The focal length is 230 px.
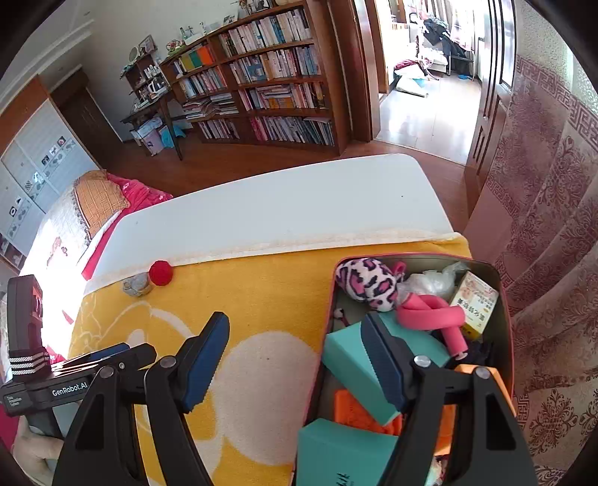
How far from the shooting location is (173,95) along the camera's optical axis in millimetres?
1668

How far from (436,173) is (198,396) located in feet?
5.261

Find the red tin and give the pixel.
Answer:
(501, 303)

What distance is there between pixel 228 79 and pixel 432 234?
1835mm

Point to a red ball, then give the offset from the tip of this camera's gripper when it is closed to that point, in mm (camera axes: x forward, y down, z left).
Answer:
[161,273], offset (193, -7, 214)

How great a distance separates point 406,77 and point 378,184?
2.860m

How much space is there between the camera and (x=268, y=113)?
148.3cm

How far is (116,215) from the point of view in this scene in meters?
1.051

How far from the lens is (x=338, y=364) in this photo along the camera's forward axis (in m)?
0.162

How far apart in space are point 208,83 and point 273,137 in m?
0.803

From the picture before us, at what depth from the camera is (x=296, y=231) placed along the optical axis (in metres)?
0.334

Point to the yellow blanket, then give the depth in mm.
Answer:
[269,292], 286 mm

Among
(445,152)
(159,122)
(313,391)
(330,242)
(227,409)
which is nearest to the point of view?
(313,391)

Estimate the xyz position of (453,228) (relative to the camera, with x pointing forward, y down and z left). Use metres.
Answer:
(0.983, -0.138, -0.831)

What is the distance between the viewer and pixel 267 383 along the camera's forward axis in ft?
0.730

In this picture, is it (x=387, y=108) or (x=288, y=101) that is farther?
(x=387, y=108)

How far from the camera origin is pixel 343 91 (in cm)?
118.1

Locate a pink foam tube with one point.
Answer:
(430,316)

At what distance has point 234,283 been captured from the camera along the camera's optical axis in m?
0.306

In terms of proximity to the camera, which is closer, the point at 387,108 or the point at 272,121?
the point at 272,121

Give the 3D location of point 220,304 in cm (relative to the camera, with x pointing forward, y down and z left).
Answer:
(29.5, 6.6, 10.0)
